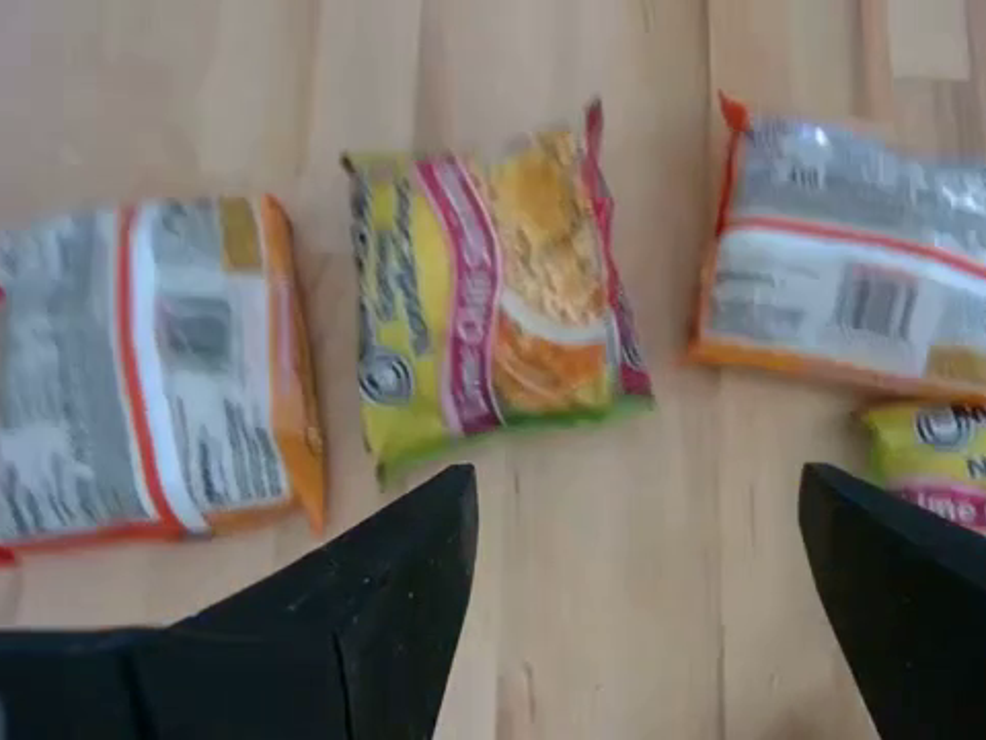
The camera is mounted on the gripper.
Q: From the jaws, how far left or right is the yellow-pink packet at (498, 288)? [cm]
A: Probably 4.3 cm left.
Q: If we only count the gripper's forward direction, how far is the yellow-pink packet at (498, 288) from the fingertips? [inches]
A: It's 5.7 in.
